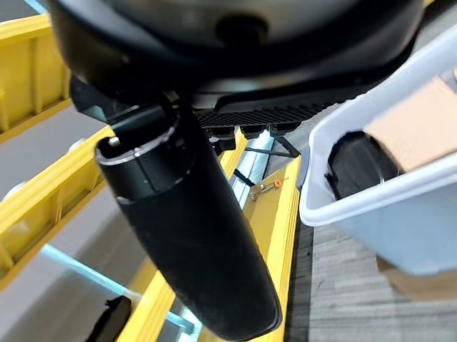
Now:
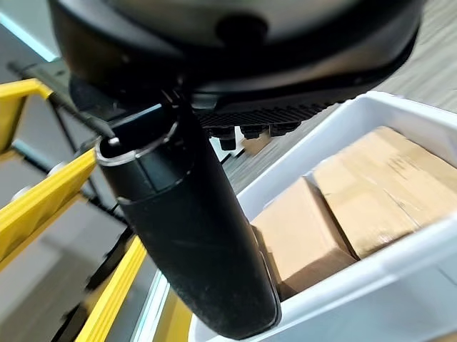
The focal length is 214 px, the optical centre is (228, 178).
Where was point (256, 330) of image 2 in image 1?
on the gripper
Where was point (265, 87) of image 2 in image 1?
on the gripper
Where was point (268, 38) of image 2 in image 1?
on the gripper
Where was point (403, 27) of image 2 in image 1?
on the gripper
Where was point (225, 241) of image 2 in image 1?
on the gripper
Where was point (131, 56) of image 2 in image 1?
on the gripper
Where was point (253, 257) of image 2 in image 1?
on the gripper
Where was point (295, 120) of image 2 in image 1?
on the gripper
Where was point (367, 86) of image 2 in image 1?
on the gripper
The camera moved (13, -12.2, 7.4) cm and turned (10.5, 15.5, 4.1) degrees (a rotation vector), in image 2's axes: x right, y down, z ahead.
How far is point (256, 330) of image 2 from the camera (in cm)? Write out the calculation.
Same point in image 1: it moves with the camera, so can't triangulate
Depth by eye ~ 8.7 cm
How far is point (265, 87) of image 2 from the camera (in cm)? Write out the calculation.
Same point in image 1: it moves with the camera, so can't triangulate
Depth by eye ~ 5.7 cm
